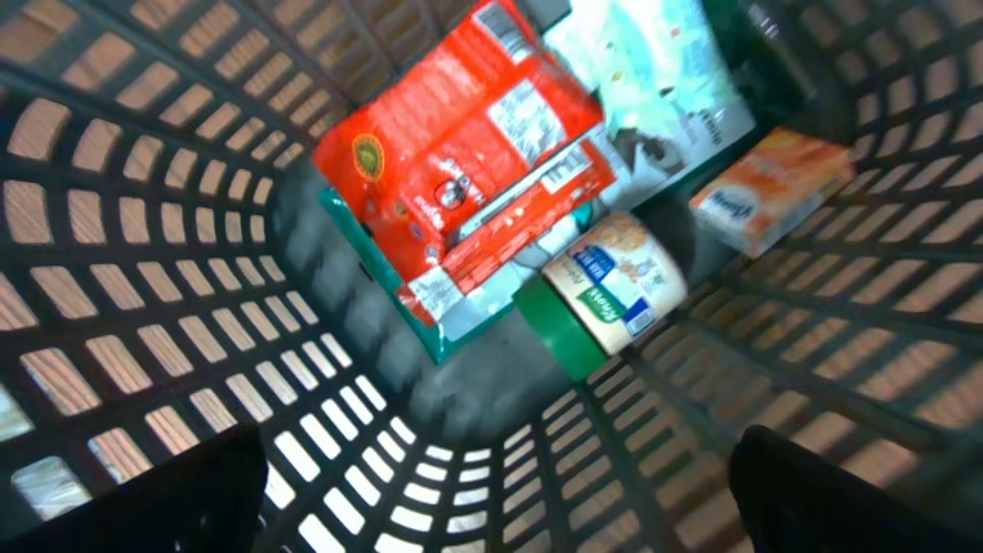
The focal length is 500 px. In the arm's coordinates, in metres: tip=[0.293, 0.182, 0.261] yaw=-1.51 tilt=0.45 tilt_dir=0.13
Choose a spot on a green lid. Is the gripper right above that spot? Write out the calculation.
Green lid: pixel (575, 347)
Spot straight below the gripper: (505, 325)
Gap right in the image: about 0.039 m
Gap up in the image: about -0.005 m
Image right, in the arm's axes = (cos(yaw), sin(yaw)) = (cos(-1.51), sin(-1.51)) = (0.061, -0.998)
Image up, in the arm's axes = (-sin(yaw), cos(yaw)) = (0.998, 0.061)
Move = gap right * image right + gap up * image up = 0.039 * (0.061, -0.998) + (-0.005) * (0.998, 0.061) = (-0.003, -0.039) m
New position = tip + move = (0.293, 0.182) + (-0.003, -0.039) = (0.290, 0.143) m
Distance to move = sqrt((-0.003)^2 + (-0.039)^2) = 0.039 m
Lined up (within 0.02 m)? 0.039 >= 0.02, so no
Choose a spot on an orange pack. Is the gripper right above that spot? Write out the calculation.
Orange pack: pixel (427, 160)
Spot straight below the gripper: (505, 325)
Gap right in the image: about -0.047 m
Gap up in the image: about 0.102 m
Image right, in the arm's axes = (cos(yaw), sin(yaw)) = (cos(-1.51), sin(-1.51)) = (0.061, -0.998)
Image up, in the arm's axes = (-sin(yaw), cos(yaw)) = (0.998, 0.061)
Move = gap right * image right + gap up * image up = -0.047 * (0.061, -0.998) + 0.102 * (0.998, 0.061) = (0.099, 0.053) m
New position = tip + move = (0.293, 0.182) + (0.099, 0.053) = (0.392, 0.235) m
Distance to move = sqrt(0.099^2 + 0.053^2) = 0.112 m
Lined up (within 0.02 m)? 0.112 >= 0.02, so no
